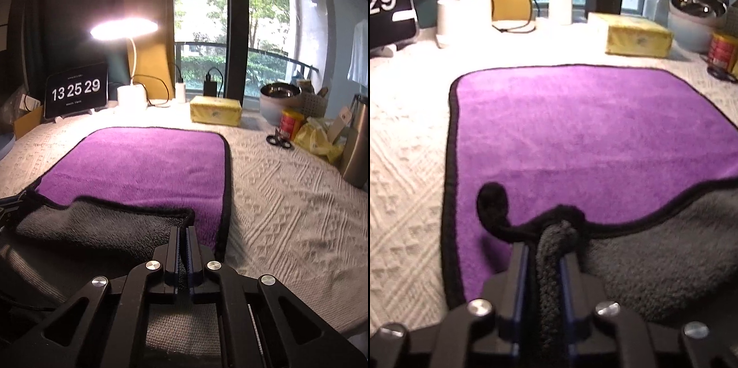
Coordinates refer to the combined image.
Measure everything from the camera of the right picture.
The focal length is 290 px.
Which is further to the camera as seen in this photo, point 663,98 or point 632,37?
point 632,37

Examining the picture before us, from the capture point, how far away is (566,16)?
1.415 feet

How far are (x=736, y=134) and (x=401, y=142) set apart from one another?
1.089 ft

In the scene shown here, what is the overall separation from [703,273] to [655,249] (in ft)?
0.09

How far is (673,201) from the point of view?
166 mm

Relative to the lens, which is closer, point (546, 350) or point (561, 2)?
point (546, 350)

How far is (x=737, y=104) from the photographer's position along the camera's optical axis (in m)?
0.33

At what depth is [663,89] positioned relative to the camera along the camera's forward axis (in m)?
0.32

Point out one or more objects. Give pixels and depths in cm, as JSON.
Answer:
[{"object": "yellow box", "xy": [639, 39], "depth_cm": 39.7}, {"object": "red can", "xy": [725, 51], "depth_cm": 41.1}]

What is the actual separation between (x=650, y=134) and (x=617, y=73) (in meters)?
0.14

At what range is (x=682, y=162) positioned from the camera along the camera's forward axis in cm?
22.0

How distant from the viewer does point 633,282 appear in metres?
0.12

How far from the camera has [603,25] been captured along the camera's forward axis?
15.21 inches

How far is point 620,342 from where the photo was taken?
6.4 centimetres

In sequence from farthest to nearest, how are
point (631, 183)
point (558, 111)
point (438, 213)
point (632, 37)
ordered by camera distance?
point (632, 37), point (558, 111), point (631, 183), point (438, 213)

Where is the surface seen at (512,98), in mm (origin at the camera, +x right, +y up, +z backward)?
(-41, 83, -269)

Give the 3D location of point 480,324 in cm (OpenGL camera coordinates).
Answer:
(-2.0, -3.8, -7.0)

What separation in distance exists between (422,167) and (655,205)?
168 millimetres
